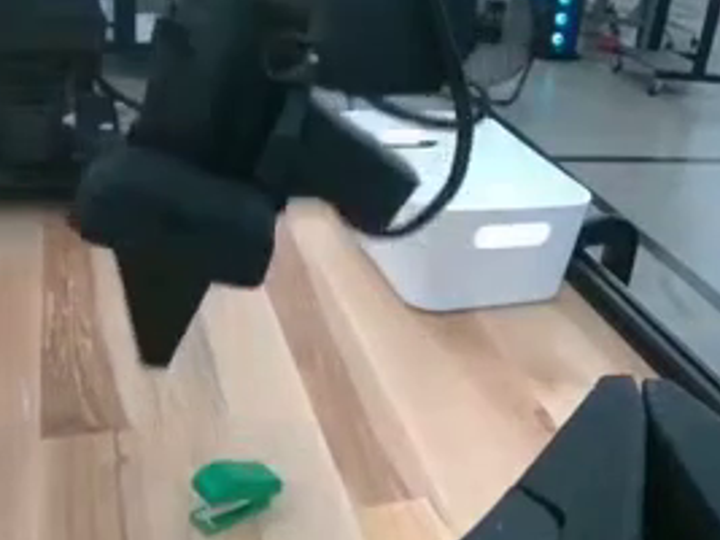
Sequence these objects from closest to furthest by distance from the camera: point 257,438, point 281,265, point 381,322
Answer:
1. point 257,438
2. point 381,322
3. point 281,265

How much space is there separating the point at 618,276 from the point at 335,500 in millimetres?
354

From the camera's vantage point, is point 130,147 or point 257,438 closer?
point 130,147

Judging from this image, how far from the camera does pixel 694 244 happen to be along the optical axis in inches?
115.13

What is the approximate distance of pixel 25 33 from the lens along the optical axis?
0.63 m

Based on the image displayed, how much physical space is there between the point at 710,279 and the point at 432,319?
7.734 ft

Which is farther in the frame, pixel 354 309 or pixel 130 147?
pixel 354 309

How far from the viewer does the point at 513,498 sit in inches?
2.86

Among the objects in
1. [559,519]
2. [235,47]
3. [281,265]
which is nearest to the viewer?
[559,519]

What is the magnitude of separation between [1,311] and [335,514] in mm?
255

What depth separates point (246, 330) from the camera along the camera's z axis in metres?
0.57

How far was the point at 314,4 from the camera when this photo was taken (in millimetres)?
284

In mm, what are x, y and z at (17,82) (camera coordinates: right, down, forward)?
(-231, -131, 675)

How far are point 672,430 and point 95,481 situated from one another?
399mm

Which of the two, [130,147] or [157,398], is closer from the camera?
[130,147]

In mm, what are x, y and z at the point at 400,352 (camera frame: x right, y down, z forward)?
(27, 51, 559)

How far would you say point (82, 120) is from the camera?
72.6cm

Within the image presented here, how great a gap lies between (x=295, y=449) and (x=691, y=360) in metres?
0.26

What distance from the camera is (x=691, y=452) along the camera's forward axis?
77 millimetres

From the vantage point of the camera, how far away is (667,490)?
0.258 feet

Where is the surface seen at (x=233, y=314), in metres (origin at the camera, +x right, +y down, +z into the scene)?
(-0.076, 0.028, 0.588)

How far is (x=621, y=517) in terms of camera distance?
0.219ft

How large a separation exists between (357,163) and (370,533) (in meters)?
0.17
